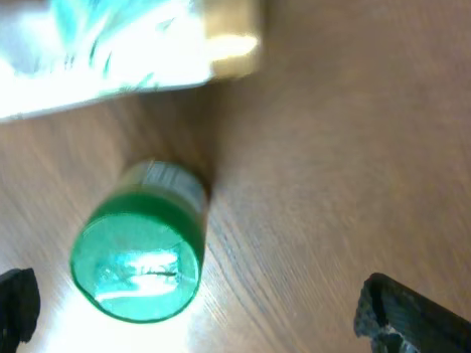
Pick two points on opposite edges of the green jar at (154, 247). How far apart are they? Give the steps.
Real size ≈ 6.0 cm
Opposite edges: (97, 209), (200, 277)
Apparent size = √((200 - 97)² + (277 - 209)²) = 123 px
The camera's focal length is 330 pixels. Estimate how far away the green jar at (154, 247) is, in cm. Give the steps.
Distance from the camera = focal length · real size / apparent size = 330 · 6.0 / 123 = 16.1 cm
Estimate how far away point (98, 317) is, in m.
0.28
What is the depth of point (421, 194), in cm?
22.3
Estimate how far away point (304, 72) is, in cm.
20.3
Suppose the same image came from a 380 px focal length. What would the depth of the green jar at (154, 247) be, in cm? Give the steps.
Distance from the camera = focal length · real size / apparent size = 380 · 6.0 / 123 = 18.5 cm
